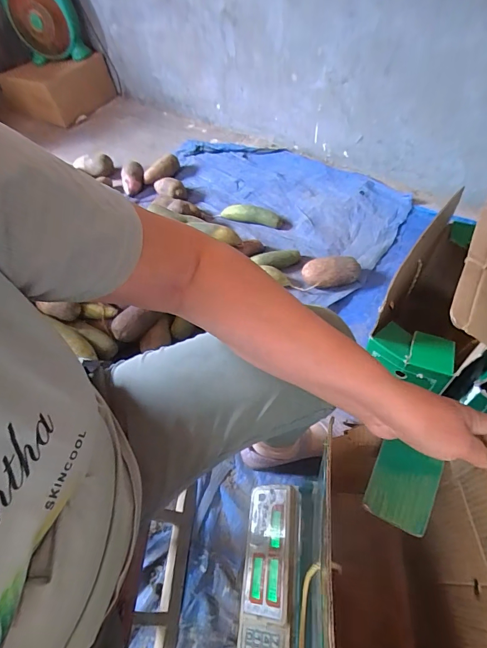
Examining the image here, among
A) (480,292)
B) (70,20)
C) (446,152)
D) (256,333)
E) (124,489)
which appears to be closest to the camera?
(256,333)

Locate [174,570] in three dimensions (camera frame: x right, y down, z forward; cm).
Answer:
(-12.0, 43.0, 64.9)

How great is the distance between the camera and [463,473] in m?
0.351

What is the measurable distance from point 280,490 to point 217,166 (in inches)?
42.42

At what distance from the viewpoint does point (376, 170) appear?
1194 millimetres

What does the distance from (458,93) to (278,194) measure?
552 millimetres

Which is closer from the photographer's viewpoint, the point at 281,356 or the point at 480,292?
the point at 281,356

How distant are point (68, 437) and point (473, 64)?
3.743ft

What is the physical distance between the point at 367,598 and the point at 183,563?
1.021 feet

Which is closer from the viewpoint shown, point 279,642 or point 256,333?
point 256,333

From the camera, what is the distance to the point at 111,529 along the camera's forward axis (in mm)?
343

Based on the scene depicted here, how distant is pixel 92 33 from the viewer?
1.223 metres

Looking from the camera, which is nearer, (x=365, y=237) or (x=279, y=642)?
(x=279, y=642)

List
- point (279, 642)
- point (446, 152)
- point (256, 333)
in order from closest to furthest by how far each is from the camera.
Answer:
1. point (256, 333)
2. point (279, 642)
3. point (446, 152)

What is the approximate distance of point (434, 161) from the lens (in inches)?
42.22

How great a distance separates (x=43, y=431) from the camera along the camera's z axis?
23.5cm

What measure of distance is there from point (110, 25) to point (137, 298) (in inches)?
53.51

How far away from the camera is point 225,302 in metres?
0.311

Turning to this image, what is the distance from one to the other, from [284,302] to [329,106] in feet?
3.507

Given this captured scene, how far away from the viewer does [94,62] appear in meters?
1.312

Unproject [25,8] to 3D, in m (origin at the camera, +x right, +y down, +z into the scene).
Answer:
(-0.694, -1.009, 1.128)

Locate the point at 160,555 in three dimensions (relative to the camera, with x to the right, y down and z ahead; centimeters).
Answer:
(-14.8, 41.4, 66.4)

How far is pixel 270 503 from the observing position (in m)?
0.662
